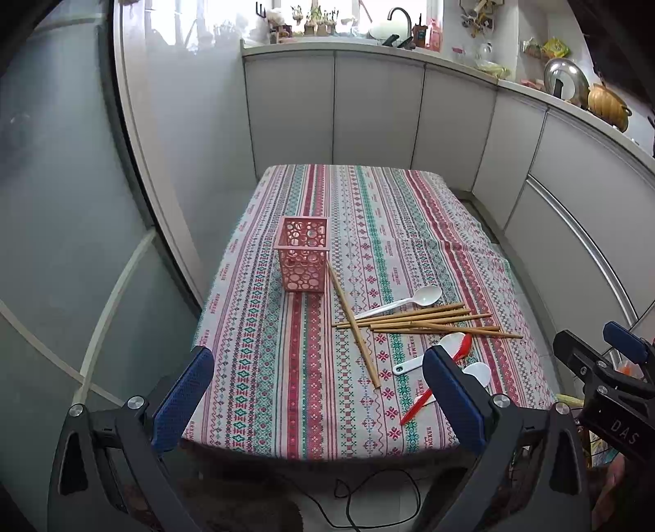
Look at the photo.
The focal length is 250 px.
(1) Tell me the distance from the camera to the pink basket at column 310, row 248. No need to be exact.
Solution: 34 cm.
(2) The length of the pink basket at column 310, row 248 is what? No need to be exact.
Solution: 12 cm.
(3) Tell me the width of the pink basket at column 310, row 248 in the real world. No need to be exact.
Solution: 7 cm.
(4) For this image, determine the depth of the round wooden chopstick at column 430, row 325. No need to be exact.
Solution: 36 cm.
